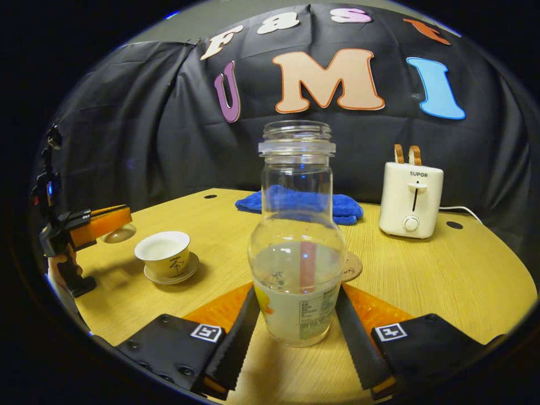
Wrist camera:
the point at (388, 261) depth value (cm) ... 22
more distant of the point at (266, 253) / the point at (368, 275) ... point at (368, 275)
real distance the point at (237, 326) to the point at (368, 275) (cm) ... 20
